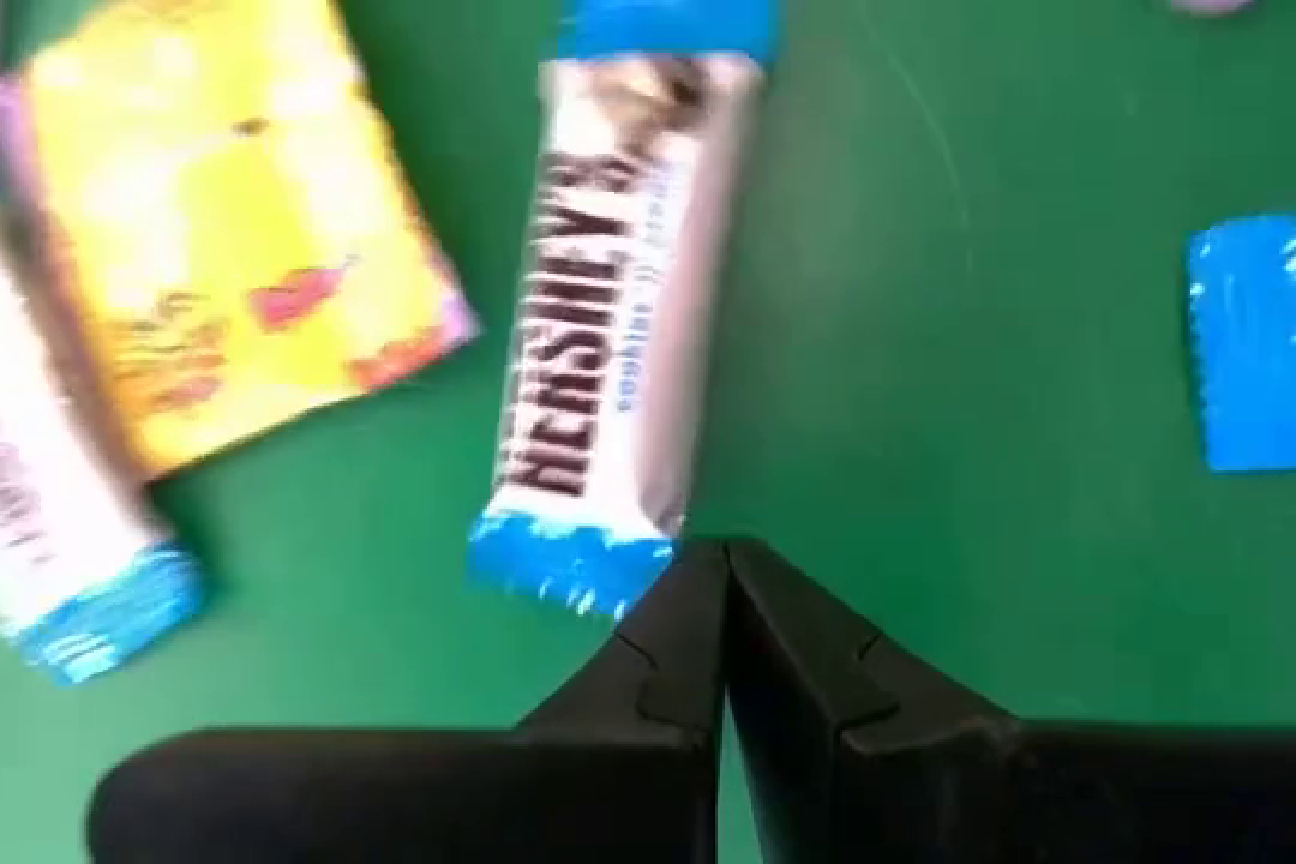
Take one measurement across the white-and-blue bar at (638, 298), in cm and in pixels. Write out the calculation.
Actual size ~ 3.1 cm
Edge pixels: (525, 277), (713, 312)
Apparent size = sqrt((713 - 525)**2 + (312 - 277)**2) = 191 px
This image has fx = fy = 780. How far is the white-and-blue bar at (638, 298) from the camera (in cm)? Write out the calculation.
Depth = focal length * actual size / apparent size = 780 * 3.1 / 191 = 12.7 cm
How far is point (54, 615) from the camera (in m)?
0.142
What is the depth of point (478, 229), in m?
0.137
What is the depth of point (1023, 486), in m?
0.119
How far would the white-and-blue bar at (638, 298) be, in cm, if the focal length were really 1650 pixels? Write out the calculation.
Depth = focal length * actual size / apparent size = 1650 * 3.1 / 191 = 26.8 cm
